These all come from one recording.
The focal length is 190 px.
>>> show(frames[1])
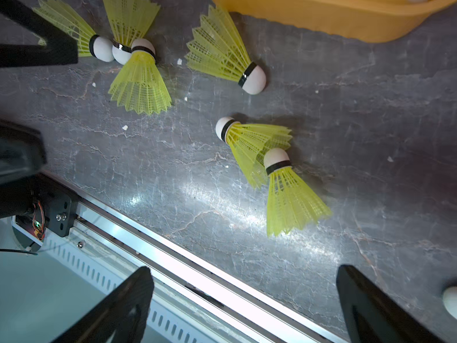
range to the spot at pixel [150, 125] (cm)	27.1
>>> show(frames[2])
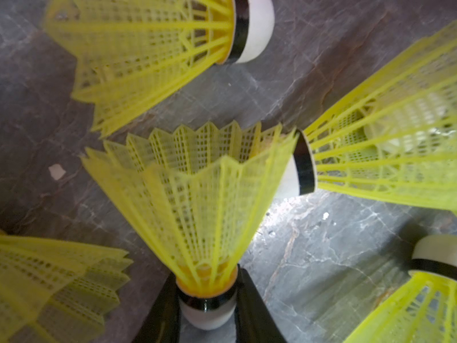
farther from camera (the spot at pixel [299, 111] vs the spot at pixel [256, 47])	spot at pixel [299, 111]
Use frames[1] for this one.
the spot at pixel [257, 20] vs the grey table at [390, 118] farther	spot at pixel [257, 20]
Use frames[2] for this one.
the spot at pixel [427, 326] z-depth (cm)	8.9
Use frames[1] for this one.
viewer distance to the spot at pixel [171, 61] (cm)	25.2
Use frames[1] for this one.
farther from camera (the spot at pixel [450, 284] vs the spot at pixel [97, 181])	spot at pixel [97, 181]
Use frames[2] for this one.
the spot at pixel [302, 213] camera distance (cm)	10.7
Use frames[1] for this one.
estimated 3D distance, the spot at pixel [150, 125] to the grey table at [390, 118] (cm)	28.0
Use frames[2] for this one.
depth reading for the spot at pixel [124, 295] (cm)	9.2
